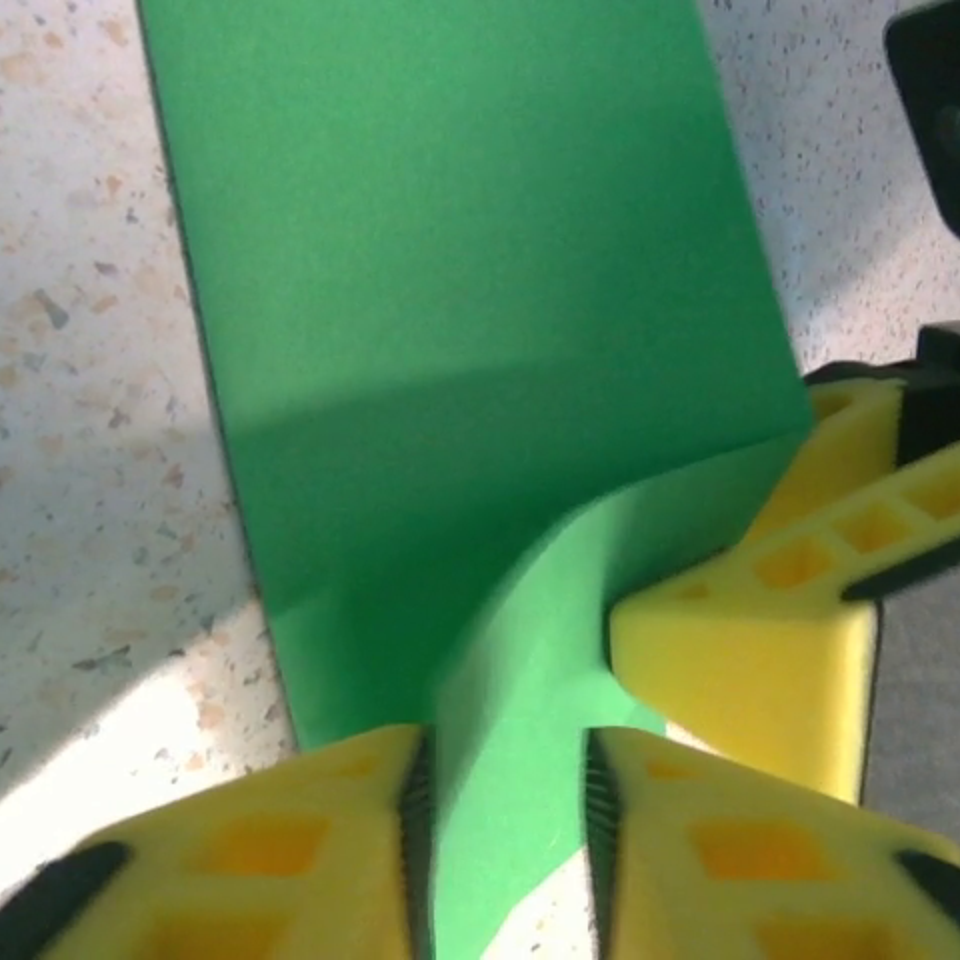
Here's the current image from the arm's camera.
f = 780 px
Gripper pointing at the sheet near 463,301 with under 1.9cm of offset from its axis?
no
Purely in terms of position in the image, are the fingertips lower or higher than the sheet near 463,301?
lower
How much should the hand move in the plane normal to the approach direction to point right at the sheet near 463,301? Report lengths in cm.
left 0.8, up 4.1
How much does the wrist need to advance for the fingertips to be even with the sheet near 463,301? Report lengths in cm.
5.9
